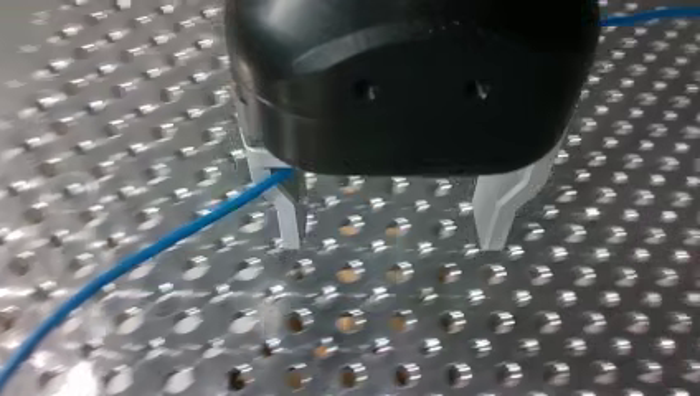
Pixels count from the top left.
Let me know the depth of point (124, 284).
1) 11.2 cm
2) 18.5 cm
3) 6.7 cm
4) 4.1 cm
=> 2) 18.5 cm
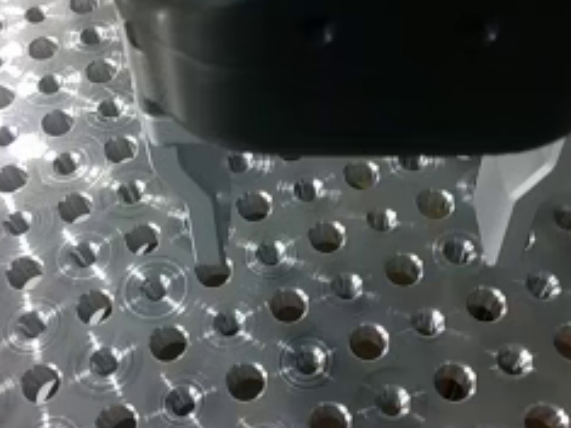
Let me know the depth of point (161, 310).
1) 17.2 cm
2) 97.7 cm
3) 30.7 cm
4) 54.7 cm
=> 1) 17.2 cm
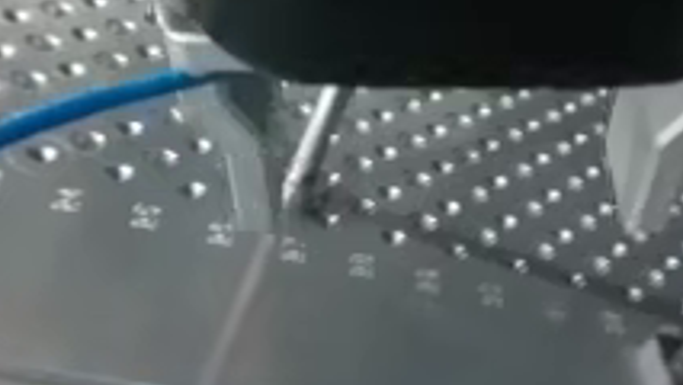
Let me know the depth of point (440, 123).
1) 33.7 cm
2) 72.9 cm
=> 1) 33.7 cm
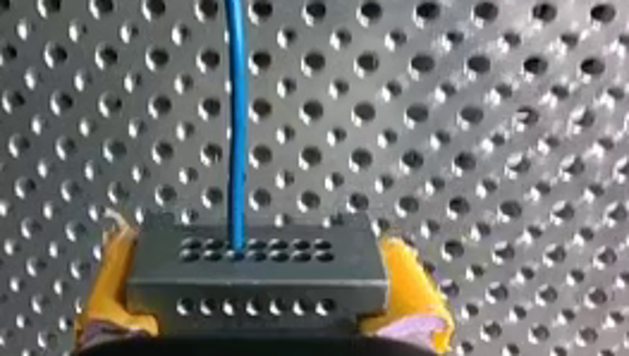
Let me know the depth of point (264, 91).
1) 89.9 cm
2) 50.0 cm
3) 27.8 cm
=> 3) 27.8 cm
